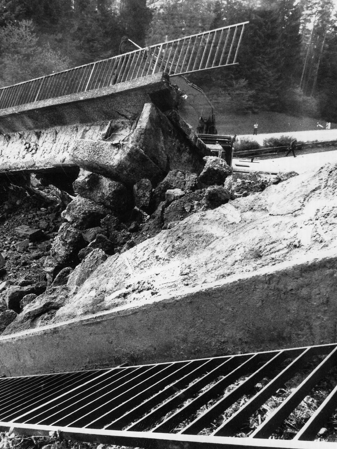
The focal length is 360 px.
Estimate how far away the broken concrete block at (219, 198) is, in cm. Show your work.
Opposite edges: (204, 196), (230, 196)
Real size ≈ 24.1 cm
Size in pixels = 230 - 204 = 26 px
Distance = focal length * real size / size in pixels = 360 * 24.1 / 26 = 333.7 cm
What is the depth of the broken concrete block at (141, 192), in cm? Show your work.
Opposite edges: (141, 179), (146, 209)
Real size ≈ 36.9 cm
Size in pixels = sqrt((146 - 141)^2 + (209 - 179)^2) = 30 px
Distance = focal length * real size / size in pixels = 360 * 36.9 / 30 = 442.8 cm
